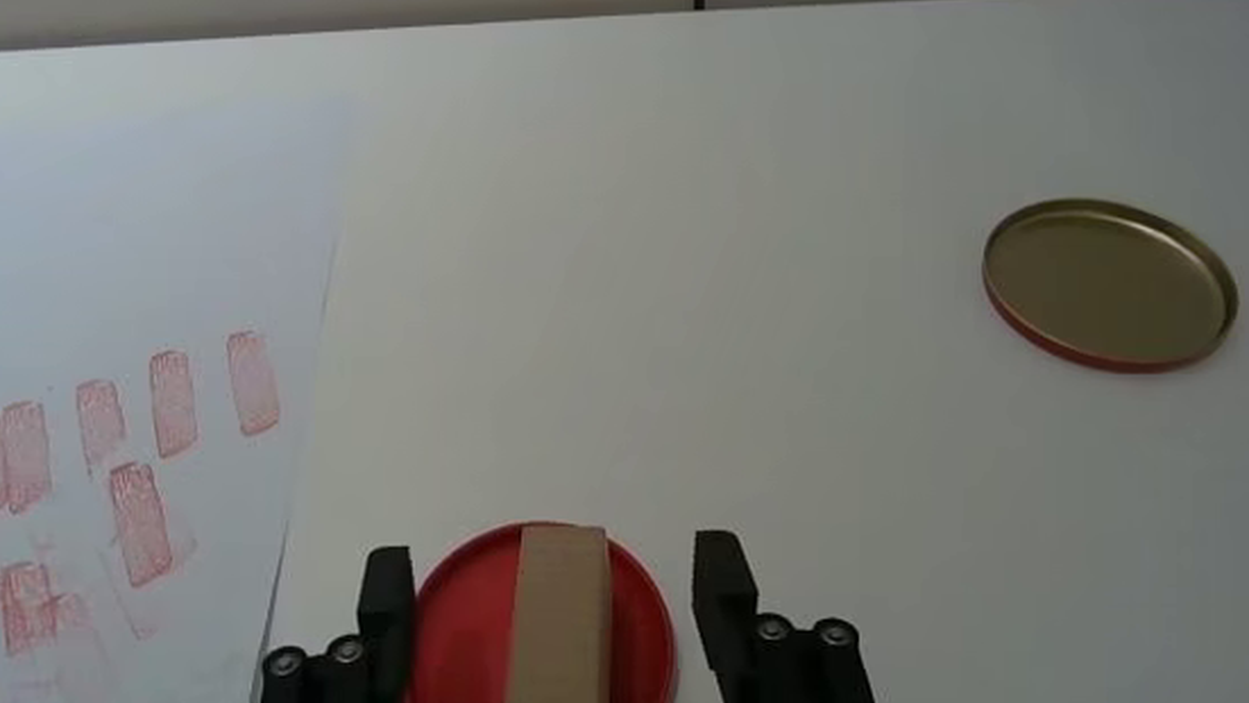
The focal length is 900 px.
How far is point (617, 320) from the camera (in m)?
0.290
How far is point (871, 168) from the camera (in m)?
0.320
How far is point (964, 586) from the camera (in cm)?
22.5
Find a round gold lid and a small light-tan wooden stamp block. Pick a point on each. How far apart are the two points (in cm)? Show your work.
Round gold lid: pixel (1107, 284), depth ≈ 27.7 cm
Small light-tan wooden stamp block: pixel (554, 640), depth ≈ 18.4 cm
Offset in the image plane ≈ 19.3 cm
Depth offset = 27.7 − 18.4 = 9.3 cm
Straight-line distance = √(offset in the image plane² + depth offset²) = √(19.3² + 9.3²) = 21.4 cm
